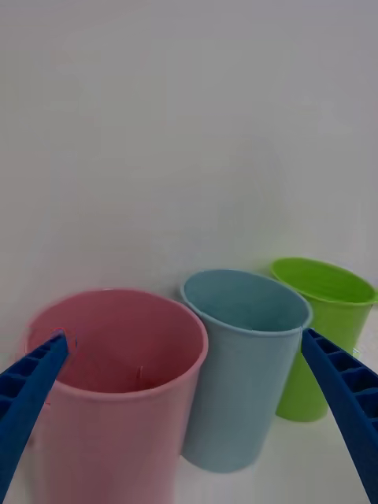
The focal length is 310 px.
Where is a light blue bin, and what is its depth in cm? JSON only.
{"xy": [236, 394], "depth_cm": 35.2}
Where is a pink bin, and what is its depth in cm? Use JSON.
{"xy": [110, 425], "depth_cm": 23.0}
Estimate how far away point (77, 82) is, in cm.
29.1
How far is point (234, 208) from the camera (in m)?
0.44
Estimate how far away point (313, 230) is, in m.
0.58
